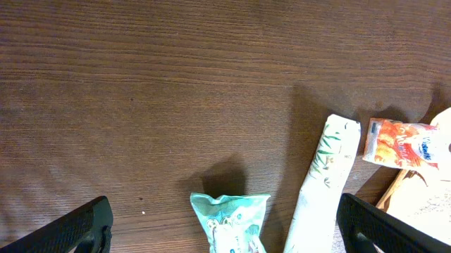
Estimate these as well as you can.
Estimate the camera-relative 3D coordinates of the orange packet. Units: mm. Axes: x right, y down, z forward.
(202, 22, 255)
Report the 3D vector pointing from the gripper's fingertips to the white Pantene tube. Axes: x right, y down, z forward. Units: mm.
(96, 78, 156)
